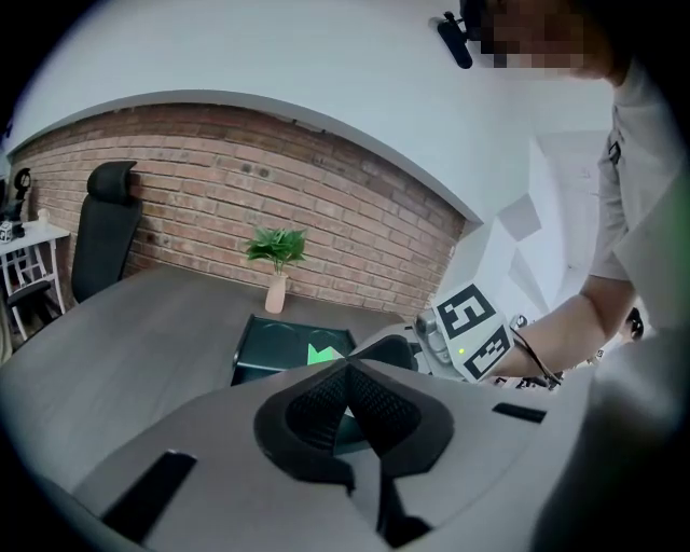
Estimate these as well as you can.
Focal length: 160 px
In this photo, of pixel (254, 174) and pixel (465, 175), the more distant one is pixel (465, 175).
The distance between the lens and the pale pink vase at (277, 293) is 50.9 centimetres.
Weighing pixel (442, 233) against pixel (480, 377) for camera distance, the nearer is pixel (480, 377).
